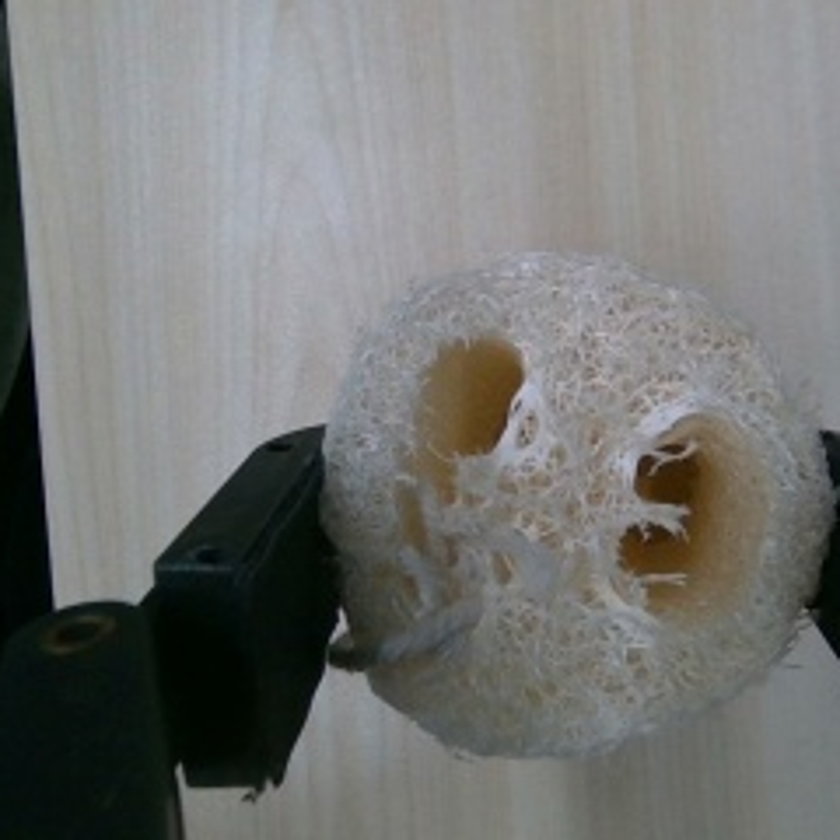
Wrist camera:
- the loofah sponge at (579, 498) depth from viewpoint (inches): 3
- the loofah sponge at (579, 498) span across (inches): 2
